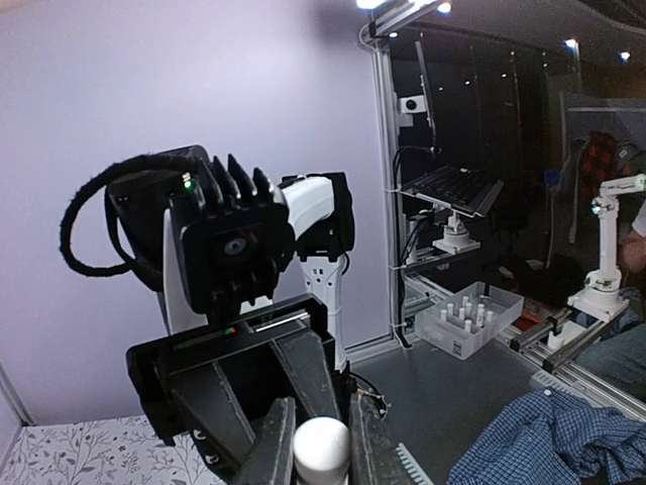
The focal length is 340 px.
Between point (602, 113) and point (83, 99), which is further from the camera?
point (602, 113)

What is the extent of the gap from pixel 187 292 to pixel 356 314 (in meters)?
0.743

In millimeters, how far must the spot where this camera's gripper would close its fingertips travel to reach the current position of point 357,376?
660

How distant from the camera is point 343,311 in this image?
808 mm

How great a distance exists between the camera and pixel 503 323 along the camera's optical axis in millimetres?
788

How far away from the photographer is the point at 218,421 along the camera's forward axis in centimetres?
10.9

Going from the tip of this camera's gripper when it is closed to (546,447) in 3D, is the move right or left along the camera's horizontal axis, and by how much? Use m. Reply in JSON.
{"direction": "right", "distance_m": 0.345}

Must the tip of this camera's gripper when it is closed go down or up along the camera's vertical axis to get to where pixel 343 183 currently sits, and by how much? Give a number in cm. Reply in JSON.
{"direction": "up", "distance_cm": 13.0}

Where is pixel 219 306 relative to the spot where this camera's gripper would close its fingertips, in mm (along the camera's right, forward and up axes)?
(-36, 24, 27)

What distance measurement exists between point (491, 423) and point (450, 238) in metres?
0.964

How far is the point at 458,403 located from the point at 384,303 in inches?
12.47

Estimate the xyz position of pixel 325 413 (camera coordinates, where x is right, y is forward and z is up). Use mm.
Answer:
(2, 119, -67)

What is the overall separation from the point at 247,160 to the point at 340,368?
425 millimetres

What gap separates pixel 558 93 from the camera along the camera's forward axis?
2.752m

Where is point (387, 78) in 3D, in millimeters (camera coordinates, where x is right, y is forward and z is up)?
(145, 682, 345)

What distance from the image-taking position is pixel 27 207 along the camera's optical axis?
1.721ft

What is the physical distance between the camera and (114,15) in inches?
19.70

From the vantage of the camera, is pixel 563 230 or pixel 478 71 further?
pixel 478 71

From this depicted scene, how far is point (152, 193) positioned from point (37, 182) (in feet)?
1.977

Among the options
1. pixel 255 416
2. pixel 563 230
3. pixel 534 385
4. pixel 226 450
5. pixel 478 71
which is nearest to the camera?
pixel 226 450

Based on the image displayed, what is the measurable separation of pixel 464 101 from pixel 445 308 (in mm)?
3654

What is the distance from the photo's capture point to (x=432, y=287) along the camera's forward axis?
1.103 metres

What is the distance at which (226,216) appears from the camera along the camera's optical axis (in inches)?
3.67

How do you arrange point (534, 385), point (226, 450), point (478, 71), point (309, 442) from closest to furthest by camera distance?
point (309, 442)
point (226, 450)
point (534, 385)
point (478, 71)

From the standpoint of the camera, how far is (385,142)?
0.724 meters

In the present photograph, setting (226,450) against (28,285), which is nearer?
(226,450)

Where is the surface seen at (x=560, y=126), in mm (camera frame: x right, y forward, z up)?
(2381, 2711, 1096)
